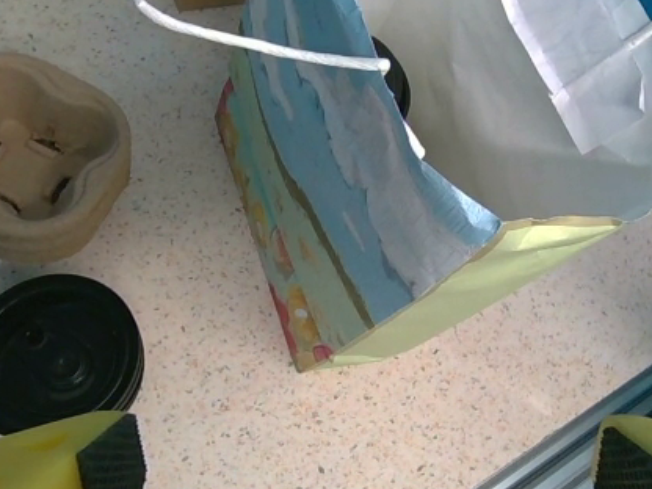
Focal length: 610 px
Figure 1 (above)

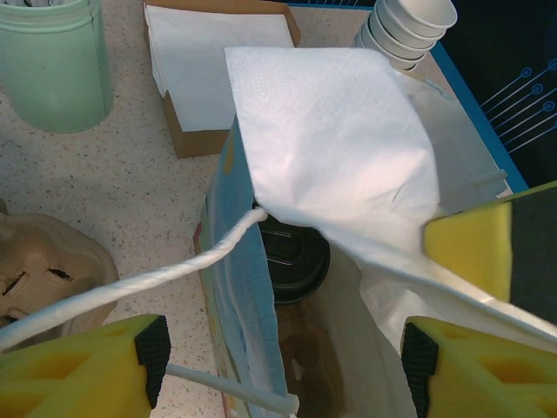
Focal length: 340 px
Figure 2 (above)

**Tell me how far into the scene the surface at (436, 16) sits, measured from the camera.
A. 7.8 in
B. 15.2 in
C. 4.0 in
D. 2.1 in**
B. 15.2 in

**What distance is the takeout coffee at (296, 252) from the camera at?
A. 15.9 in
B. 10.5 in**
B. 10.5 in

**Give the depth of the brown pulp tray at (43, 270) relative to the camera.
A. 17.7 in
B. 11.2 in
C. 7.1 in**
B. 11.2 in

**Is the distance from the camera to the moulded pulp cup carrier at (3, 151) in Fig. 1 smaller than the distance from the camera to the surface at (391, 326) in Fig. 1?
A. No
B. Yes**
A. No

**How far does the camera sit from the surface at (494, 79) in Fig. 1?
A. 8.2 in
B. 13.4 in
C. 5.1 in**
B. 13.4 in

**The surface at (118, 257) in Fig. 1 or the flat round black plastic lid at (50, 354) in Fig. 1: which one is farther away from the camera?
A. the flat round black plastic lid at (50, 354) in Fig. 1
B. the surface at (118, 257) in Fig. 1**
B. the surface at (118, 257) in Fig. 1

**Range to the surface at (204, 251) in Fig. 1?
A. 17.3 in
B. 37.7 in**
A. 17.3 in

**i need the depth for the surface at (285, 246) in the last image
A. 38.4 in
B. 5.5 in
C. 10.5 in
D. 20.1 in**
C. 10.5 in

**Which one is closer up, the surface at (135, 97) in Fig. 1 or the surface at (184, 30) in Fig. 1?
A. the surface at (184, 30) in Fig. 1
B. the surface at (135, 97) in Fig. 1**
A. the surface at (184, 30) in Fig. 1

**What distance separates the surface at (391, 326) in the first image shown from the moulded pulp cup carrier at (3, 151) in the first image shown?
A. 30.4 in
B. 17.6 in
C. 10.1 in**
C. 10.1 in

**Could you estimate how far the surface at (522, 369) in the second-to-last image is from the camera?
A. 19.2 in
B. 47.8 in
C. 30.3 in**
A. 19.2 in

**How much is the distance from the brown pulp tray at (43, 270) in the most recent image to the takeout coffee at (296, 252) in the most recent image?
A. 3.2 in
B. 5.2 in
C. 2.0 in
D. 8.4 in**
D. 8.4 in

